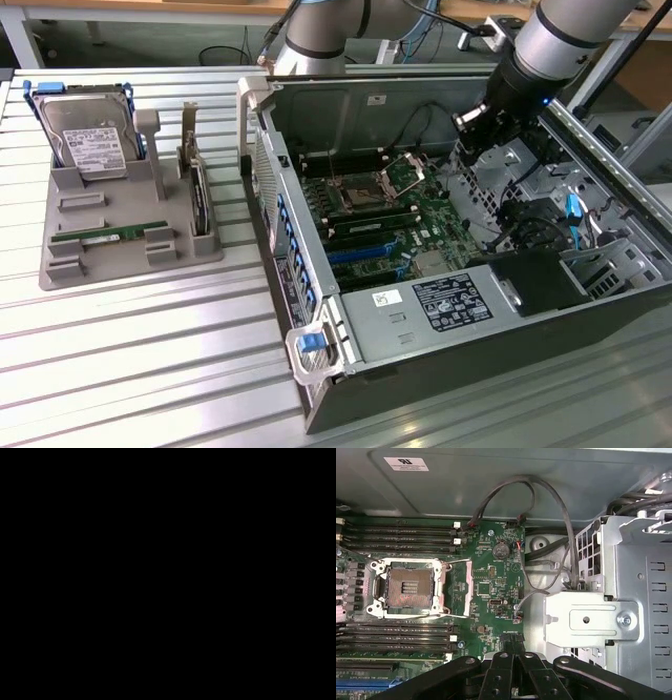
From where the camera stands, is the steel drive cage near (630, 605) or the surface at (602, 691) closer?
the surface at (602, 691)
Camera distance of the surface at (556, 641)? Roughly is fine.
18 centimetres
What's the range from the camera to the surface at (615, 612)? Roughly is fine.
18 centimetres
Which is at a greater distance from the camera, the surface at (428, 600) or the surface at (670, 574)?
the surface at (428, 600)
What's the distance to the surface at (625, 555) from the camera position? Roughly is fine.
19 centimetres
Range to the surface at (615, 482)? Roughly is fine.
18 centimetres
